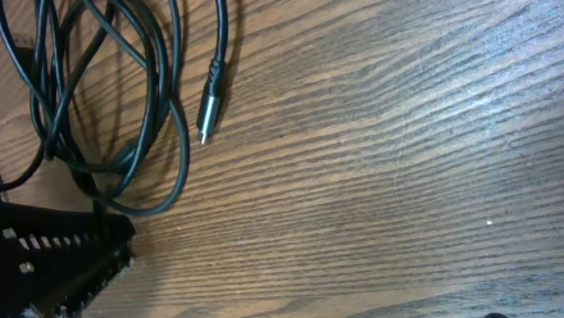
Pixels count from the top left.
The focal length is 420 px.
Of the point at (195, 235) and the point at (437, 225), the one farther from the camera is the point at (195, 235).
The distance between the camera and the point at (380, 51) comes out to 16 centimeters.
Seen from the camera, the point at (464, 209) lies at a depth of 15 centimeters.
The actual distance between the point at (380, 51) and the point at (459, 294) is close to 10 centimeters.
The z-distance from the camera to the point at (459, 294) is 16 centimeters.
